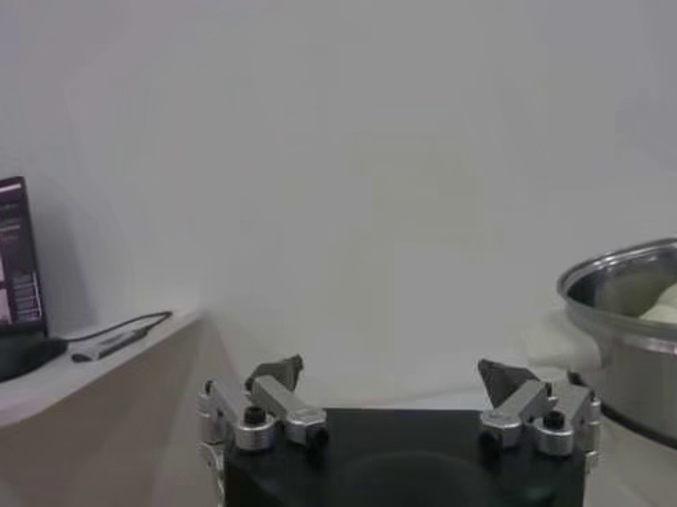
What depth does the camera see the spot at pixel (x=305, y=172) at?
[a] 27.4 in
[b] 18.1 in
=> [a]
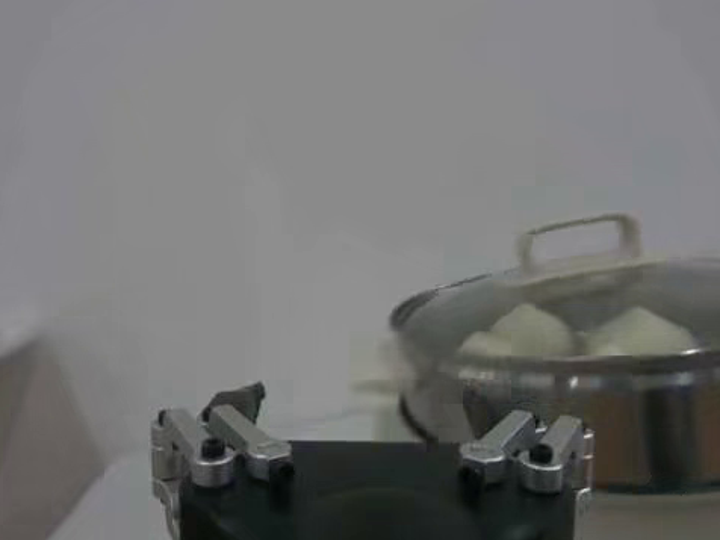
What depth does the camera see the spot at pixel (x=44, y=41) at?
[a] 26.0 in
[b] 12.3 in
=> [a]
